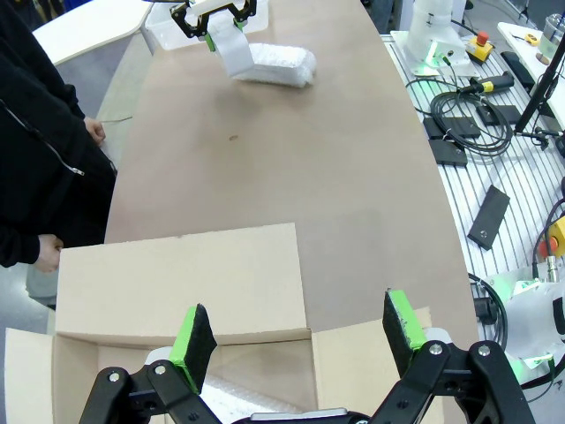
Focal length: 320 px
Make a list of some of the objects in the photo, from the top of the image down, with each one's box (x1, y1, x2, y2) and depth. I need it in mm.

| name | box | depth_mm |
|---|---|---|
| clear plastic bin | [144, 0, 269, 51] | 665 |
| red emergency stop button | [477, 31, 488, 46] | 747 |
| black rectangular plate | [476, 105, 521, 125] | 707 |
| black rectangular plate | [423, 117, 481, 140] | 701 |
| black rectangular plate | [429, 140, 468, 167] | 673 |
| black rectangular plate | [467, 186, 510, 250] | 583 |
| open cardboard box | [5, 224, 398, 424] | 347 |
| red emergency stop button | [538, 237, 558, 258] | 528 |

